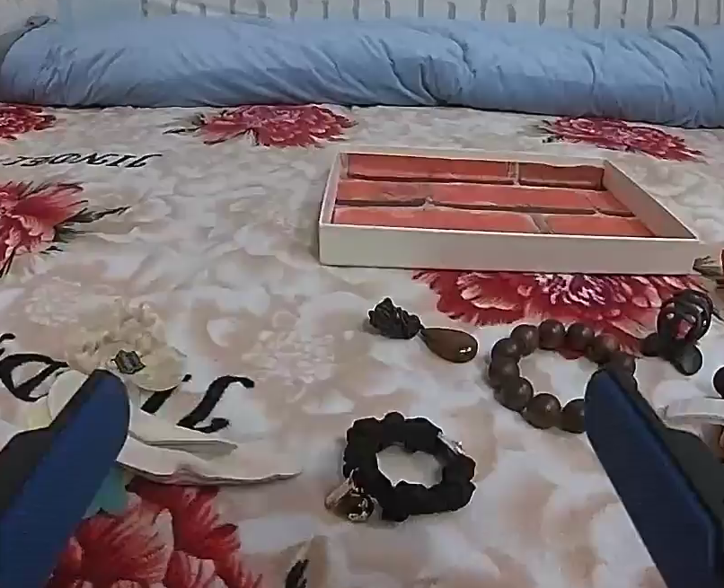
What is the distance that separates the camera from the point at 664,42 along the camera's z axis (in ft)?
3.148

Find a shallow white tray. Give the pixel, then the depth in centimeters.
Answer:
(498,254), 42.5 centimeters

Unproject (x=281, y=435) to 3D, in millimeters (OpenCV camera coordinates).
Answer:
(-41, 74, 279)

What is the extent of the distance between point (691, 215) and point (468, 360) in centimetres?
39.4

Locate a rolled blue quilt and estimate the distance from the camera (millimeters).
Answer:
(427,70), 928 millimeters

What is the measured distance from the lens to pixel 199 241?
46.5 cm

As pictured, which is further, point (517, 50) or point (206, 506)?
point (517, 50)

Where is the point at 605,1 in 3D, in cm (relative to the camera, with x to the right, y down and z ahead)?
(65.5, -75.1, 121.5)

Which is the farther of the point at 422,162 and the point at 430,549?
the point at 422,162

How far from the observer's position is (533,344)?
0.342m

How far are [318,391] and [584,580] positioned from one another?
0.176m

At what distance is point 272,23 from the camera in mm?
1008

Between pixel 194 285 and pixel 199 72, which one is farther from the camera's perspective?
pixel 199 72

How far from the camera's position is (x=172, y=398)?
0.975ft

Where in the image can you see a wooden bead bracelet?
(552, 371)

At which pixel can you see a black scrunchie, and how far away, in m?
(409, 467), 0.263 m

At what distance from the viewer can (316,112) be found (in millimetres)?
893

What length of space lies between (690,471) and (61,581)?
220 mm

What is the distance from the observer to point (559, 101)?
0.933m

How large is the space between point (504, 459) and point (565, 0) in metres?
1.346

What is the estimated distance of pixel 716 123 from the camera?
3.040 feet
